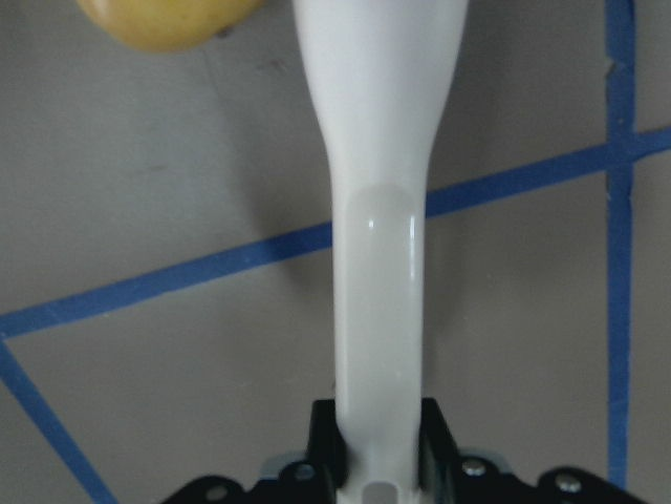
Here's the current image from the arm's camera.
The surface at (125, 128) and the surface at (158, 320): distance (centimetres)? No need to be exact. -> roughly 7 centimetres
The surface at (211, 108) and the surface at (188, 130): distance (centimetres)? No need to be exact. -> roughly 1 centimetre
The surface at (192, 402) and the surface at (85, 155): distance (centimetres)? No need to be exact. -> roughly 11 centimetres
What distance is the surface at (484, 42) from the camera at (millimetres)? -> roughly 151 millimetres
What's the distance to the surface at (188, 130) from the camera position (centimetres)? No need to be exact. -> roughly 15 centimetres
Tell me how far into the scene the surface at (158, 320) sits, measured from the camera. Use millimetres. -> roughly 184 millimetres
